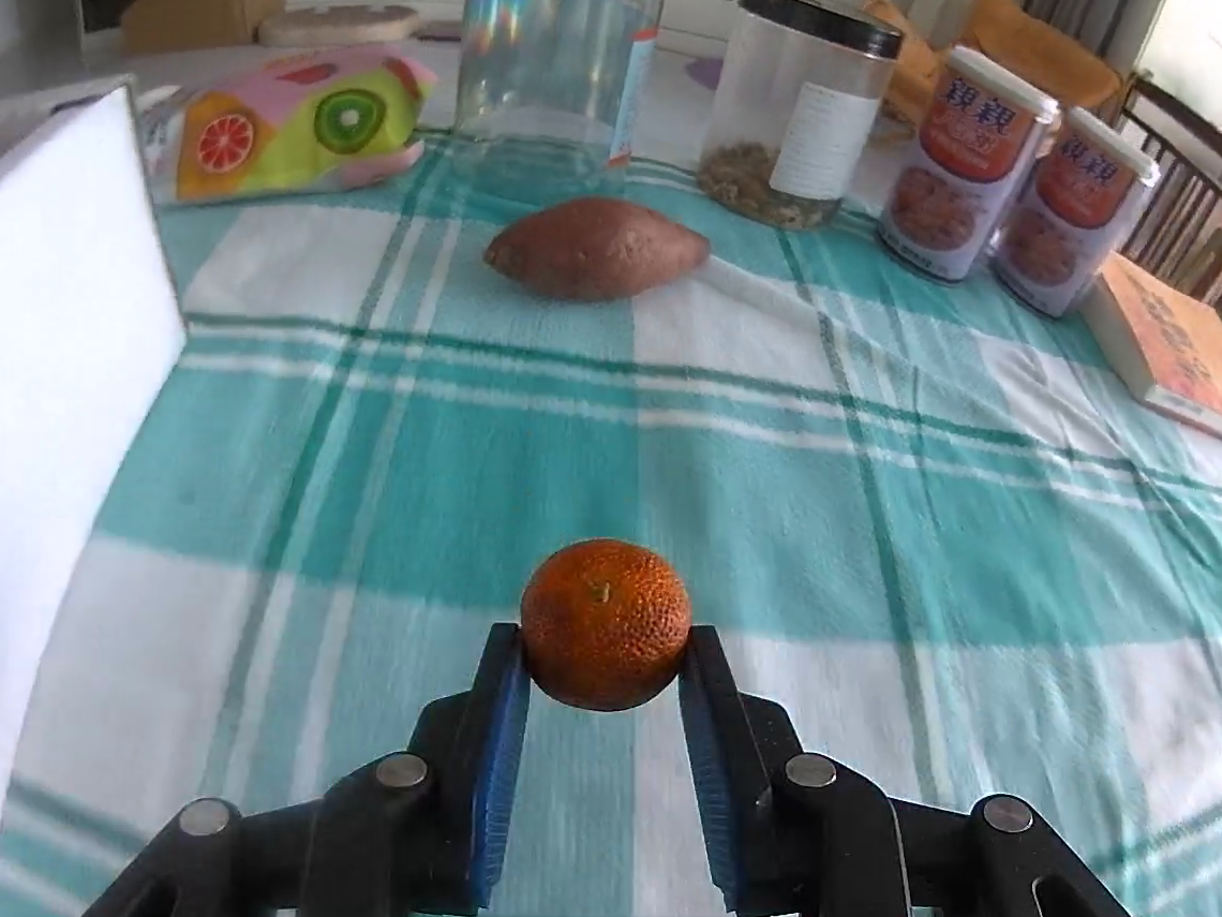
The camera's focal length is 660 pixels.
- How far should the jaws open to grab the small mandarin seen at <607, 639>?
- roughly 1.1 inches
- Between the tabletop seen at <928, 515> and the small mandarin seen at <607, 639>, which is further from where the shot was taken?
- the tabletop
- Say the depth of the sweet potato seen at <595, 250>.
- roughly 8.5 inches
